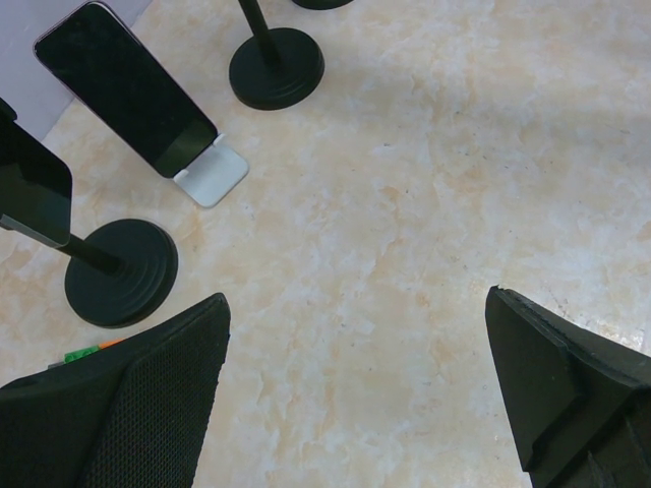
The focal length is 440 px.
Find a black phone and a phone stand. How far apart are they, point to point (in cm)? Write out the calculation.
Black phone: pixel (91, 51), depth ≈ 35.8 cm
Phone stand: pixel (276, 63), depth ≈ 50.2 cm
Difference across the image ≈ 13.4 cm
Depth difference = 50.2 - 35.8 = 14.4 cm
Total distance = √(difference across the image² + depth difference²) = √(13.4² + 14.4²) = 19.7 cm
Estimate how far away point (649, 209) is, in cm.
39.9
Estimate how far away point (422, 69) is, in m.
0.494
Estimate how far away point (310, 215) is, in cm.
44.2
